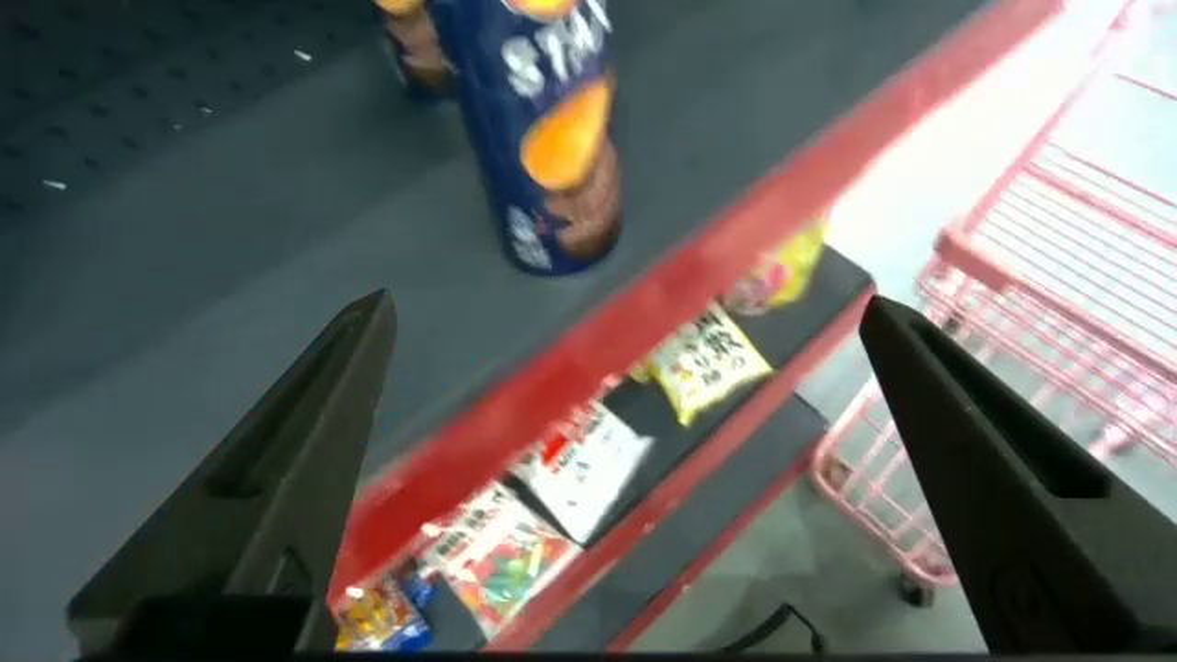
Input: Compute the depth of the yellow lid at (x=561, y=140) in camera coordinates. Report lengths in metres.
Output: Approximately 0.229 m.
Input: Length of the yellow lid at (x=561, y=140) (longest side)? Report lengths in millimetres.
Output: About 43 mm.
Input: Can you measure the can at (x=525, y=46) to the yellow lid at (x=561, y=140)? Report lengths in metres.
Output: It comes to 0.042 m.
